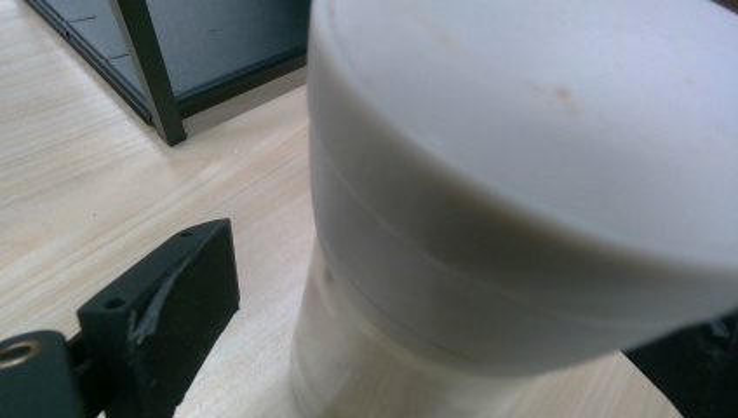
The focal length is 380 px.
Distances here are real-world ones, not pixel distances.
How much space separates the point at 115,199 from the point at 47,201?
1.20 inches

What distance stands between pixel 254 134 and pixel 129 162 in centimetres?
7.0

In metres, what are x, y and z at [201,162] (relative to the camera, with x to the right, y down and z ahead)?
(-0.096, -0.026, 0.214)

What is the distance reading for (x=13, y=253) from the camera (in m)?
0.170

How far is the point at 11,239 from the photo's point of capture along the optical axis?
0.568 ft

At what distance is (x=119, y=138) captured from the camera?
216mm

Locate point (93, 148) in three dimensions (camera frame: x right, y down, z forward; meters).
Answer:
(-0.154, -0.034, 0.209)

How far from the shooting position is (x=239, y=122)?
0.235m

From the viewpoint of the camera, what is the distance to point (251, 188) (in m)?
0.208

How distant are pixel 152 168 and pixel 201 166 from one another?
2.6 cm

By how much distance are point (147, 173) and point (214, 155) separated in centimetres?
3.6

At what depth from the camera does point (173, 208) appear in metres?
0.195

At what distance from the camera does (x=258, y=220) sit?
0.197 metres

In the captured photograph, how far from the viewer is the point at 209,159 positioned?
216mm
